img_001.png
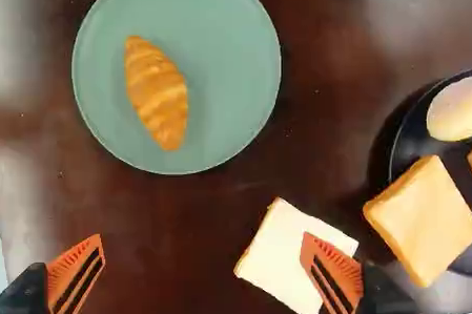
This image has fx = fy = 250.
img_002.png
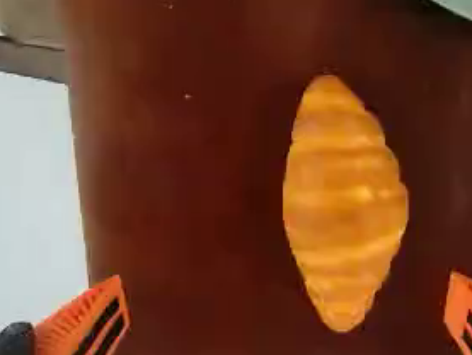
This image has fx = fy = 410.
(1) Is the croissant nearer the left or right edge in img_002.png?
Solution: Right.
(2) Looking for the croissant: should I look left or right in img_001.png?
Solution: Left.
